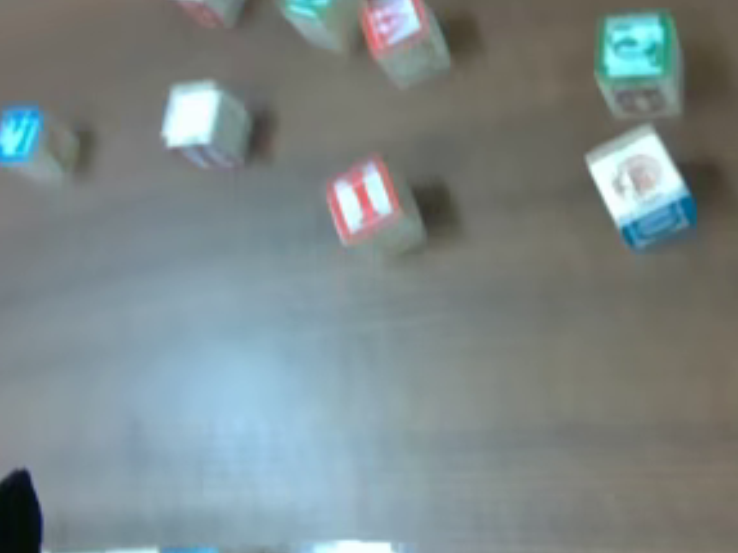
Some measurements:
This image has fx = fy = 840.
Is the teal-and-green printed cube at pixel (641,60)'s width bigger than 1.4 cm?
Yes
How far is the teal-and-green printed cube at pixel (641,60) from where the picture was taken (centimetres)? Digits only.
34.0
